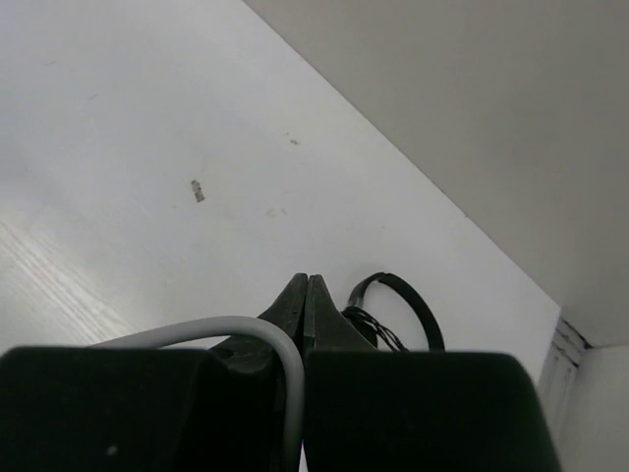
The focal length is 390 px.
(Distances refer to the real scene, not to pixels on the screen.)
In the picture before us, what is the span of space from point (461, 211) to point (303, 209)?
0.29 metres

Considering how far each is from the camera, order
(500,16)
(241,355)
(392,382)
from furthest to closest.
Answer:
(500,16), (241,355), (392,382)

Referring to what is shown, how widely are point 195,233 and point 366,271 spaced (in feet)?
0.76

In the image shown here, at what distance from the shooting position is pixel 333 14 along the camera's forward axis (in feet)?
1.85

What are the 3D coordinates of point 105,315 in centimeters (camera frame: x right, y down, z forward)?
(-22.5, 8.5, 39.6)

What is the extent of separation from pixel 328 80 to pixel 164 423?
2.219ft

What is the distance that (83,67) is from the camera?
48.8 centimetres

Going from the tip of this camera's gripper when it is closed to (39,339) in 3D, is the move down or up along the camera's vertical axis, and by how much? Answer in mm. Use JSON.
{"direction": "down", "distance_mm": 83}

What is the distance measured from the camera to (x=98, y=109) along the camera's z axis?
47.5cm

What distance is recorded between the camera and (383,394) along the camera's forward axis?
0.103 feet

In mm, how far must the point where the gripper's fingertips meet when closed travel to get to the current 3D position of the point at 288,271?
348

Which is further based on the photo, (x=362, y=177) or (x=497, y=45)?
(x=362, y=177)

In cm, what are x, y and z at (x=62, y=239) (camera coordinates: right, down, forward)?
(-27.8, 0.7, 40.6)

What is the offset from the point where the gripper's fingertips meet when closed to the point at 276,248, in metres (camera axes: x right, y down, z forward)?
(-0.054, 0.000, 0.351)

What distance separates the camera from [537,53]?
1.459 feet

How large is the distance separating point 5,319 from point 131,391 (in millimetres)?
442

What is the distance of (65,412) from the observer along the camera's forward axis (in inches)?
1.20

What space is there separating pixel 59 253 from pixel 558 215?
0.65 meters

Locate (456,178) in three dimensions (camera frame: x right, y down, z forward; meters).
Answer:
(0.216, -0.089, 0.626)

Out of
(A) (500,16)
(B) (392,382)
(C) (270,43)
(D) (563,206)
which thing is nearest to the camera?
(B) (392,382)

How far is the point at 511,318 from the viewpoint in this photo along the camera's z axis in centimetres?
61.5

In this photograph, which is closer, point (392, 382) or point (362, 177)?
point (392, 382)

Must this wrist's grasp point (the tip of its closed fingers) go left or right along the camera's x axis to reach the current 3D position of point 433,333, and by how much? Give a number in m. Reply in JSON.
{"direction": "right", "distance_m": 0.157}

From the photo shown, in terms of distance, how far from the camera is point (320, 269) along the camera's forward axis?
51.3 centimetres

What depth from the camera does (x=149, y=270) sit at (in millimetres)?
429

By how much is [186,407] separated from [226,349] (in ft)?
0.16

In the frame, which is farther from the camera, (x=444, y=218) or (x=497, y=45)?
(x=444, y=218)
